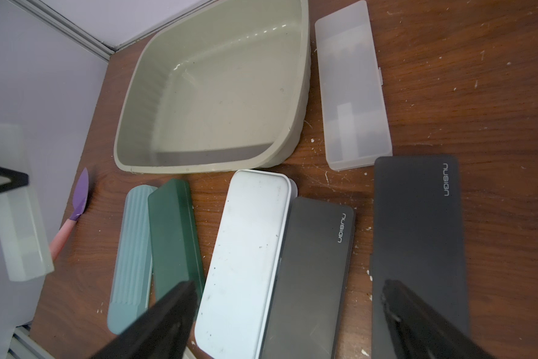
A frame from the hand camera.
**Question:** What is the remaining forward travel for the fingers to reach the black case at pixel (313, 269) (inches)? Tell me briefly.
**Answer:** 3.3 inches forward.

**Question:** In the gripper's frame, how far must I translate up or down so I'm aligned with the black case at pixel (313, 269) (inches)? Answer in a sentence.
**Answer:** You'd move 3.3 inches down.

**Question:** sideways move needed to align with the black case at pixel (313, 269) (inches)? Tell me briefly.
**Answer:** 1.3 inches right.

